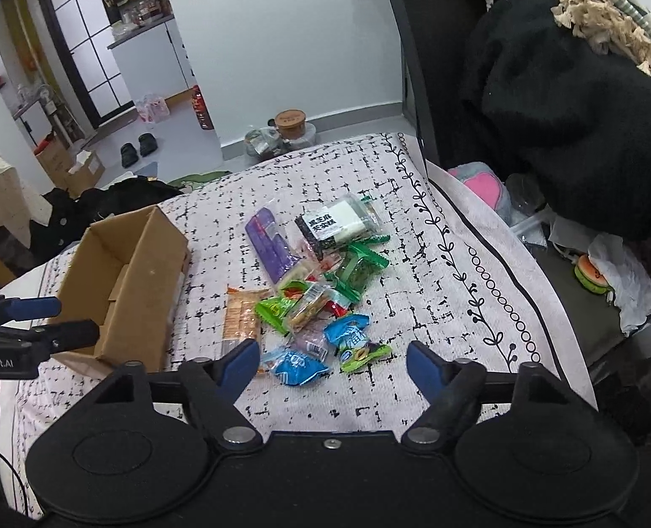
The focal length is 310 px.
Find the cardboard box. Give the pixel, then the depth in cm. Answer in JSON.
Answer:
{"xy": [130, 282], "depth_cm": 28.9}

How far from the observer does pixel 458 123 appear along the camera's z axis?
364 millimetres

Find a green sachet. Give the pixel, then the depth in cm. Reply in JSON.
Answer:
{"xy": [275, 309], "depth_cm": 31.9}

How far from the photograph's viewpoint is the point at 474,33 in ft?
1.00

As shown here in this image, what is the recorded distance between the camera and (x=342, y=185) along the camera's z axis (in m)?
0.44

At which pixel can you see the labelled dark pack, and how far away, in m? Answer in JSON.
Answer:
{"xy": [336, 225], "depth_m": 0.332}

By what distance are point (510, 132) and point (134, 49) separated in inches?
102.19

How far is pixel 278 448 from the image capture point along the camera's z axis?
0.173 ft

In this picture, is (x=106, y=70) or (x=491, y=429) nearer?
(x=491, y=429)

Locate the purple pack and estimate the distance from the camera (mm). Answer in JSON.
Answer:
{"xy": [269, 244], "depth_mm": 367}

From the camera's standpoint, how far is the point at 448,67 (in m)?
0.34

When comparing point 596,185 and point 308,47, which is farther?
point 308,47

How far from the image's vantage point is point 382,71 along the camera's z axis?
125.8 cm

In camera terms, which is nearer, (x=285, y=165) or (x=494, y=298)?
(x=494, y=298)

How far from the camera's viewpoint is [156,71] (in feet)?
6.05

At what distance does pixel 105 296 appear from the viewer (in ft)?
1.30

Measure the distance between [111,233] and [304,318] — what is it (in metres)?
0.32

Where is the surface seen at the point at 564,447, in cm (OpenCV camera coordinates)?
(4.7, 3.6, 4.1)

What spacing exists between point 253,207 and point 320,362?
0.872 ft

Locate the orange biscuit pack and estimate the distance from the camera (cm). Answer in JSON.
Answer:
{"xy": [242, 316], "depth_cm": 32.0}

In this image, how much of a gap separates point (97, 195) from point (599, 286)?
181.3cm

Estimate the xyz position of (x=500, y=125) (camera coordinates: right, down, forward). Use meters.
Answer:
(0.191, -0.154, 0.284)
